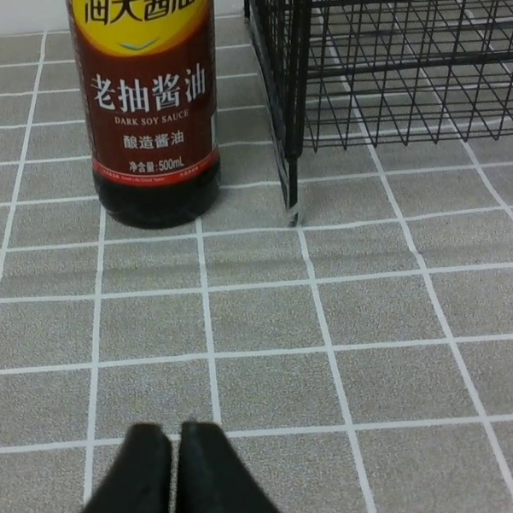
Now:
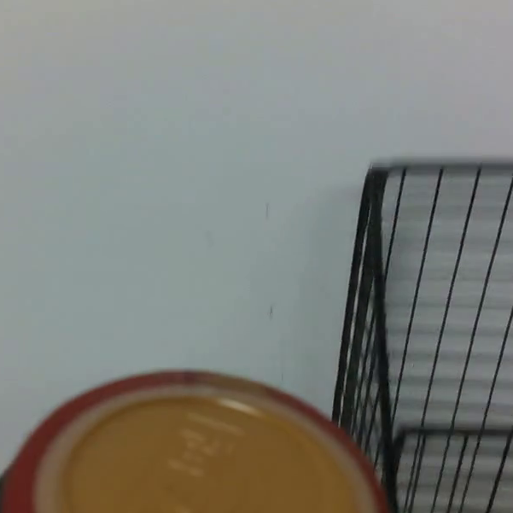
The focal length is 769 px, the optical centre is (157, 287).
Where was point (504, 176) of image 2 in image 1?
out of view
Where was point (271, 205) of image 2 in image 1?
out of view
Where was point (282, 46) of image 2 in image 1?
out of view
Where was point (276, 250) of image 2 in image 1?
out of view
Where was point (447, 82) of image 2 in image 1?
out of view
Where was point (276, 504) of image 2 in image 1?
on the gripper
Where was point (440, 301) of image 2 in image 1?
out of view
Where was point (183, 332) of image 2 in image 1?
out of view
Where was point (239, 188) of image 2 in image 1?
out of view
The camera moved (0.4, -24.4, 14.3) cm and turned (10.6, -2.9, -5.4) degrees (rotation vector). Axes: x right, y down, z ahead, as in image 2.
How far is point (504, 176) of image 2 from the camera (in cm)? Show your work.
In image 1: out of view, so can't triangulate
Depth ≈ 31.6 cm
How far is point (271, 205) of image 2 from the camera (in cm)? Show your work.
In image 1: out of view, so can't triangulate
Depth ≈ 32.6 cm
